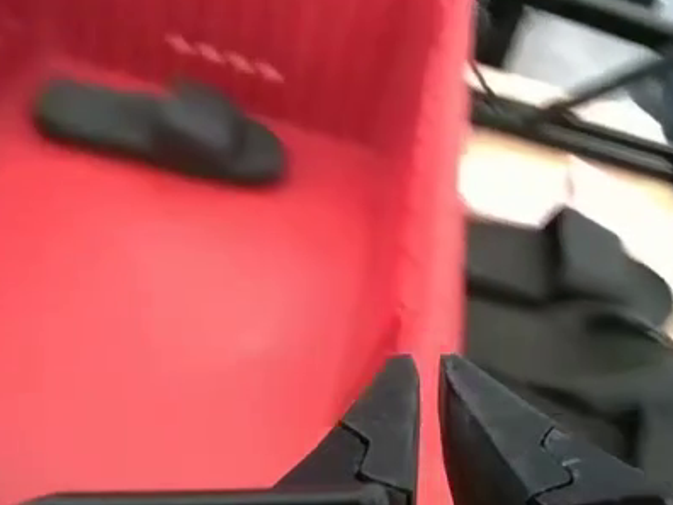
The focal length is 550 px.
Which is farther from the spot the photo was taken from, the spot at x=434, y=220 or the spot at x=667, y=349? the spot at x=667, y=349
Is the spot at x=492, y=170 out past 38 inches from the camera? no
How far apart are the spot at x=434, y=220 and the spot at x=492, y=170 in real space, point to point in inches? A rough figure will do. 17 inches
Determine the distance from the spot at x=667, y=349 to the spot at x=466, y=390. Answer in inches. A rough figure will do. 17 inches
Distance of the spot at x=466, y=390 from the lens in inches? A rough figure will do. 3 inches
